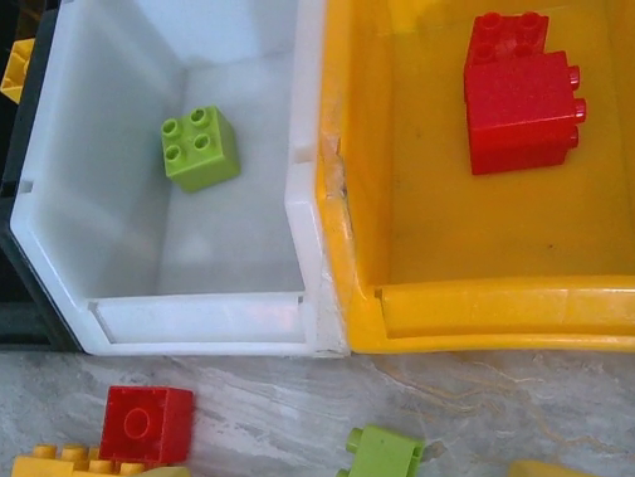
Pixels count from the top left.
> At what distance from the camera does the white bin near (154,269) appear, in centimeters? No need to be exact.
25 cm.
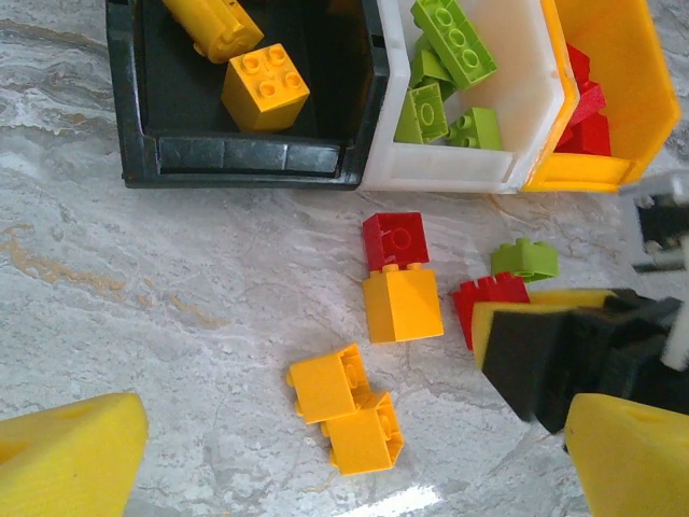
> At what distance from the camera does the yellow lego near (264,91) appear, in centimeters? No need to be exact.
22 cm.
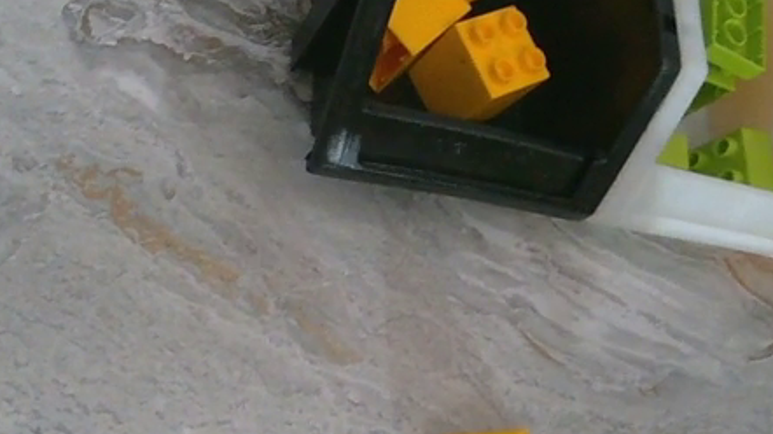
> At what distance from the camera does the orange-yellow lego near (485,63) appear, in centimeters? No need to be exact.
25 cm.
